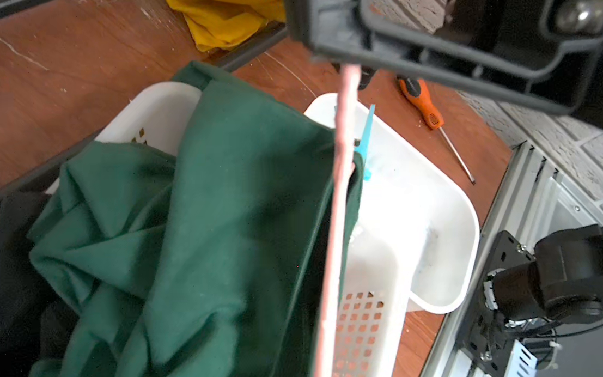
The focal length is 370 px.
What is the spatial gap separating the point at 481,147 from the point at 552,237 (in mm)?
244

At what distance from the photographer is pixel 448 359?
43.0 cm

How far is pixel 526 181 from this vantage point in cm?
62.8

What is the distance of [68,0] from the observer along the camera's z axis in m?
0.419

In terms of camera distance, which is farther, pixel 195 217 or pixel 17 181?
pixel 17 181

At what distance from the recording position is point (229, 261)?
0.183m

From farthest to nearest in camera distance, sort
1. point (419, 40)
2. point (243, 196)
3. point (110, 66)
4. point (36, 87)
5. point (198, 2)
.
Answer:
1. point (198, 2)
2. point (110, 66)
3. point (36, 87)
4. point (243, 196)
5. point (419, 40)

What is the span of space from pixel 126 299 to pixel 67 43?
33.2 centimetres

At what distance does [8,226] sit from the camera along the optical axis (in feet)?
0.662

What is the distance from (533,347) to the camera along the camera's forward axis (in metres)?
0.487

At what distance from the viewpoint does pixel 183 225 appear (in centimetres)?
18.0

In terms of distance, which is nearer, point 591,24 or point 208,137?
point 591,24

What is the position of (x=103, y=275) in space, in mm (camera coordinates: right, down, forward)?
(-102, 42, 181)

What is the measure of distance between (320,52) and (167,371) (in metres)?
0.140

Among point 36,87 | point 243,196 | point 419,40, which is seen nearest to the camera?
point 419,40

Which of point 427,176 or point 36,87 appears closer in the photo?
point 36,87

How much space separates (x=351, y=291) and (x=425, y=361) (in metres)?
0.163

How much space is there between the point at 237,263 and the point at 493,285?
0.408 m

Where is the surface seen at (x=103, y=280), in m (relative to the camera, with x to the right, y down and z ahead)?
(-0.103, 0.045, 0.183)

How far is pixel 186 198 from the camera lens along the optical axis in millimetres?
187

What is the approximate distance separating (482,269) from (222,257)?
439 mm

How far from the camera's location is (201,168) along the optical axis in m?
0.198

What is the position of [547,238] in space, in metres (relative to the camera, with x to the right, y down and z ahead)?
(0.267, 0.053, 0.411)
